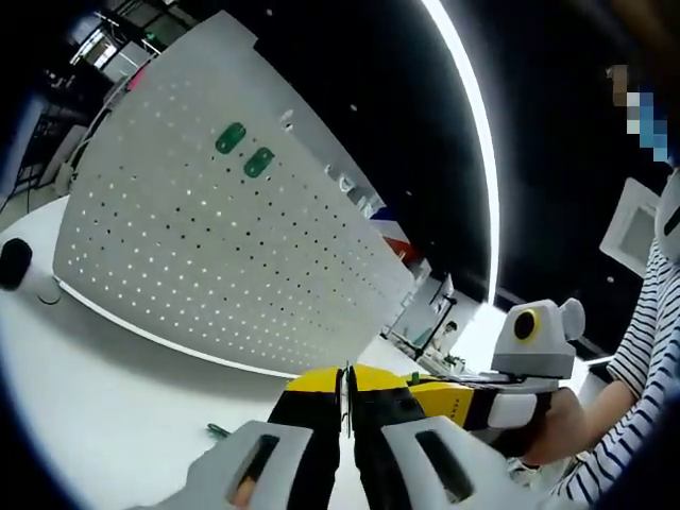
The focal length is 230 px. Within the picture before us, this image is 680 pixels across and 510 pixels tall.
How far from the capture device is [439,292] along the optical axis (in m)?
1.986

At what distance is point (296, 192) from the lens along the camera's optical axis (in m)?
0.312

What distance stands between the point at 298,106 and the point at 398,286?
113.05 inches

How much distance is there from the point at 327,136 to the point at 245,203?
3096mm

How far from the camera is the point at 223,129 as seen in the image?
0.215m

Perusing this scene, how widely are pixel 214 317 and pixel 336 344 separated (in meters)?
0.295

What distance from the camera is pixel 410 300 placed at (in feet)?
15.794

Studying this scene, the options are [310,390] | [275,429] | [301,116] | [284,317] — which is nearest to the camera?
[275,429]

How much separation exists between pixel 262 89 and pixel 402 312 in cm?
477.3

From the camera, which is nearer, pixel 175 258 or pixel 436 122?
pixel 175 258

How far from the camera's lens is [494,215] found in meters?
2.119

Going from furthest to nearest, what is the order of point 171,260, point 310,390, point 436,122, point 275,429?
point 436,122
point 171,260
point 310,390
point 275,429

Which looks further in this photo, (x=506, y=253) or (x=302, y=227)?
(x=506, y=253)

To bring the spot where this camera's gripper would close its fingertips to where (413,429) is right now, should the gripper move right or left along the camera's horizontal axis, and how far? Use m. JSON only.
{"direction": "right", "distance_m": 0.023}

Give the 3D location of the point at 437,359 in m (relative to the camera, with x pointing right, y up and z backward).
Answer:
(1.519, -1.557, -3.118)

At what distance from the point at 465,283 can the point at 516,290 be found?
1332 mm

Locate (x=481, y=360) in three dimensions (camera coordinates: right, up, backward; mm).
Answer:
(3189, -2251, -4043)

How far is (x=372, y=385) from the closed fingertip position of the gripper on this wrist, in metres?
0.045

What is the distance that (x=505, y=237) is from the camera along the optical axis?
275.6 centimetres

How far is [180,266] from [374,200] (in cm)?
301.9

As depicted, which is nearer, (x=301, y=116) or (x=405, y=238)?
(x=301, y=116)

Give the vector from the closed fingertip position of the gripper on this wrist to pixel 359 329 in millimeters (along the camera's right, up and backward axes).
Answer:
(46, -117, -412)

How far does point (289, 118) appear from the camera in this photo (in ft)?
7.910

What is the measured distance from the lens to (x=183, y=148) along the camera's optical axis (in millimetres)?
195

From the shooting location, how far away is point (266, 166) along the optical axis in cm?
26.9

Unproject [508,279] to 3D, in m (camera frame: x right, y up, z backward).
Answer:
(3.295, -0.358, -3.556)

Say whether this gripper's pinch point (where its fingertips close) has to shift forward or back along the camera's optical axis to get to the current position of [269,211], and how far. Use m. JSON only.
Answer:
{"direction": "forward", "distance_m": 0.175}
